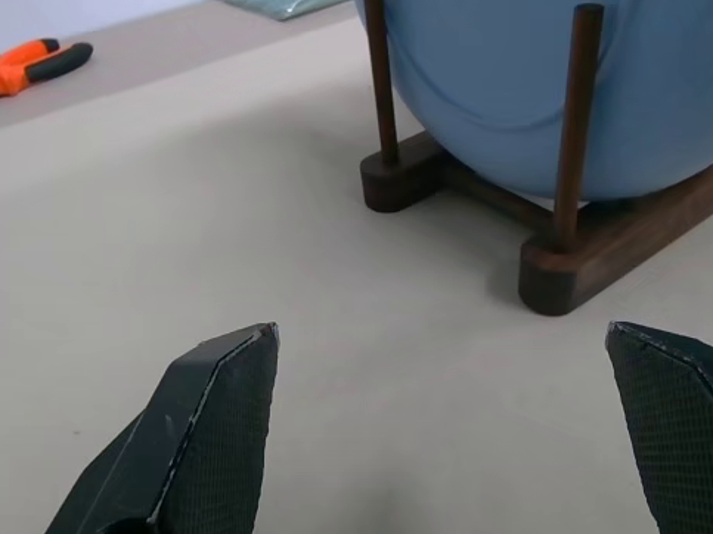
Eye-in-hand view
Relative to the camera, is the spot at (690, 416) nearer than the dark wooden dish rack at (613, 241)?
Yep

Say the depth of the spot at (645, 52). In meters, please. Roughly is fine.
0.15

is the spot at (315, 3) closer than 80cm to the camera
Yep

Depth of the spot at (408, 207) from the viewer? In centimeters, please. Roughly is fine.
26

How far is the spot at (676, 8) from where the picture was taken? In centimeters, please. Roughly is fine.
14

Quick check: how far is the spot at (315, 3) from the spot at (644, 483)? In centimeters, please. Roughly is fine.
55

